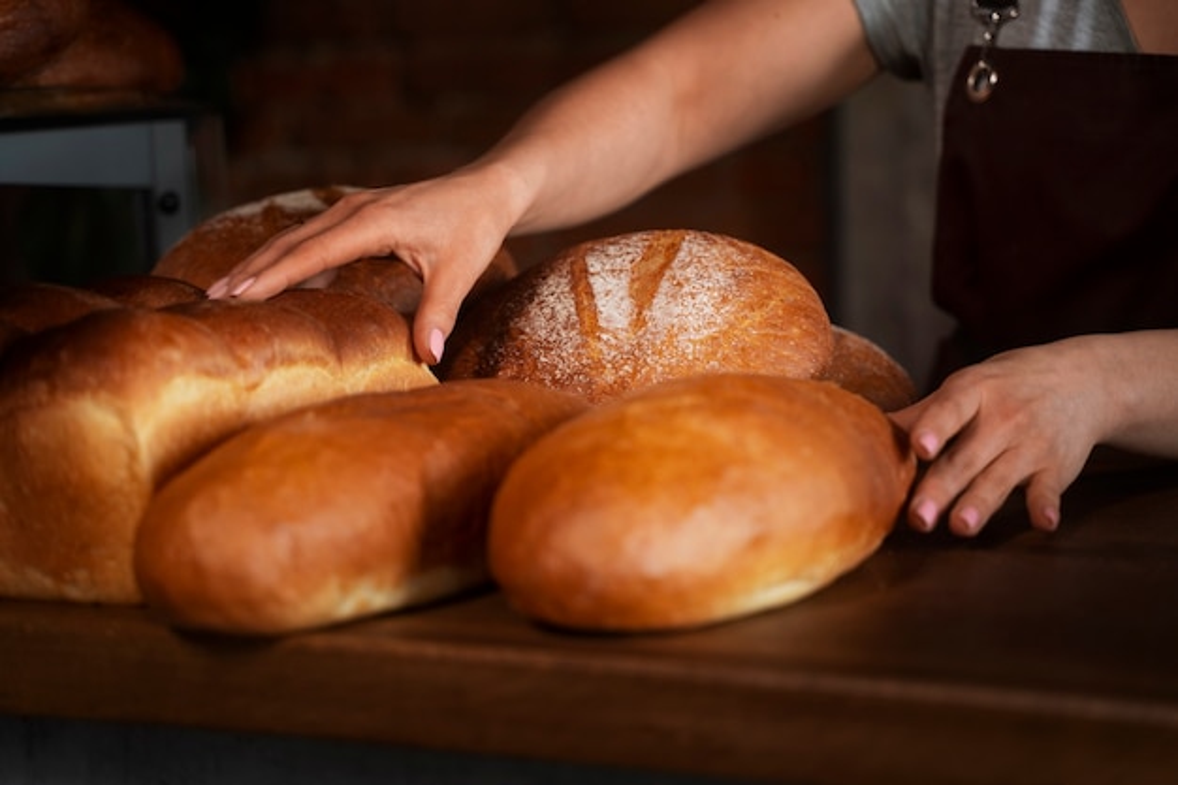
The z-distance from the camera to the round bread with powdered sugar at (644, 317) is 56.8in.
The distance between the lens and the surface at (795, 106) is 73.7in.
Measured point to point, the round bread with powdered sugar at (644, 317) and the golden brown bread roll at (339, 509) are 14.9in apart.
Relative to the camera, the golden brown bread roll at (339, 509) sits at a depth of 43.5in.
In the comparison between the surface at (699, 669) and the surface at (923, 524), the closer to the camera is the surface at (699, 669).
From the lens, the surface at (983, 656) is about 41.8in away.
